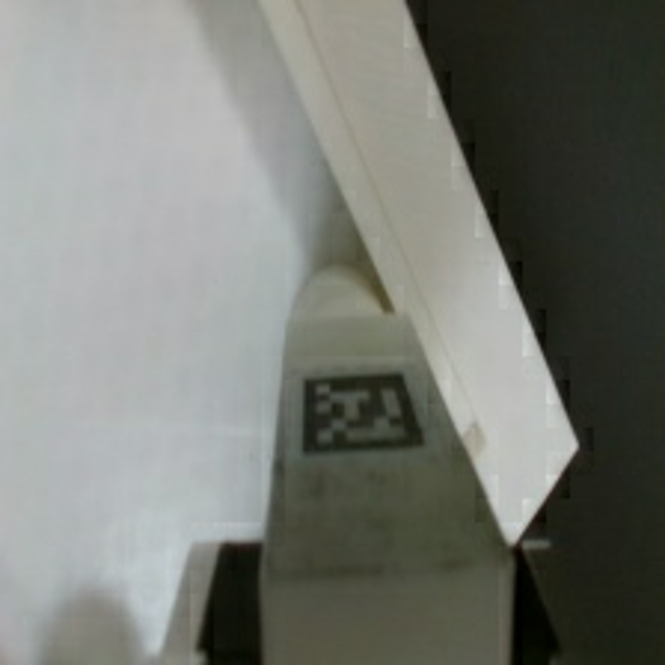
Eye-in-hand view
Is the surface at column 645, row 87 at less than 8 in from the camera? yes
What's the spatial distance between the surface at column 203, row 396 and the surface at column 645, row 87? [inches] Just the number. 5.9
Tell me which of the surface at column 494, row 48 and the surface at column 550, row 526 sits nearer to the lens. surface at column 494, row 48
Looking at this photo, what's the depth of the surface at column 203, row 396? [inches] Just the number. 5.8
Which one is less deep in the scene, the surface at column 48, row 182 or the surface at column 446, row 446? surface at column 446, row 446
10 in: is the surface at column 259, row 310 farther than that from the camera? no
